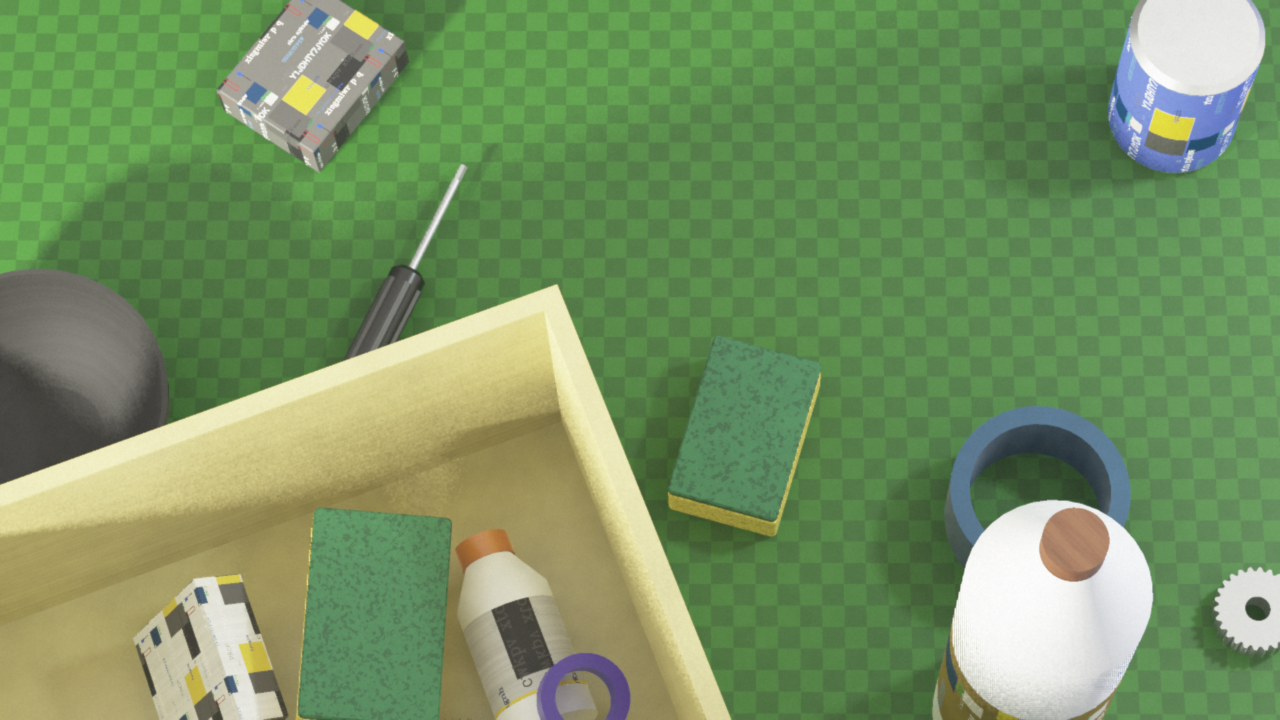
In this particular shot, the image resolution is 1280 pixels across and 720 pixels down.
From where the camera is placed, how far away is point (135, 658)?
1634 millimetres

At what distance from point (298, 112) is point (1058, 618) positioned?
1.948 feet

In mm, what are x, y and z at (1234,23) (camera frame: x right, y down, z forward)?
(326, -184, 1633)

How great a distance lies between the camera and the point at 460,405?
159.7 cm

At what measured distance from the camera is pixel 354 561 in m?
1.559

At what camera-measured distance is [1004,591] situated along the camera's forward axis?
1366mm

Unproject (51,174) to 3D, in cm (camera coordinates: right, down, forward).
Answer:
(-34.4, -10.8, 174.3)

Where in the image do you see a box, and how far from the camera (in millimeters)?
[313, 77], 1728 millimeters

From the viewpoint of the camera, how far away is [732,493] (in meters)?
1.626

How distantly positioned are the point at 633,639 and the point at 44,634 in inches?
12.76

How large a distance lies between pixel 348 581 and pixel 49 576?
6.76 inches

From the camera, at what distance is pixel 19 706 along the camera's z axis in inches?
64.01

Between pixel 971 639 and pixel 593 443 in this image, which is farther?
pixel 593 443

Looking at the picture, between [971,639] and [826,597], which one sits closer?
[971,639]

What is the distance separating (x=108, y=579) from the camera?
1.639m

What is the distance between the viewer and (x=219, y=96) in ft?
5.693

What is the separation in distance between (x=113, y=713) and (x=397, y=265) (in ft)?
0.973

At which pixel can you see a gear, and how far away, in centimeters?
(1236, 616), 161.0 centimeters

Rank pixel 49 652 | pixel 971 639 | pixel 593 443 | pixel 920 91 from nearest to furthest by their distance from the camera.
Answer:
pixel 971 639 → pixel 593 443 → pixel 49 652 → pixel 920 91
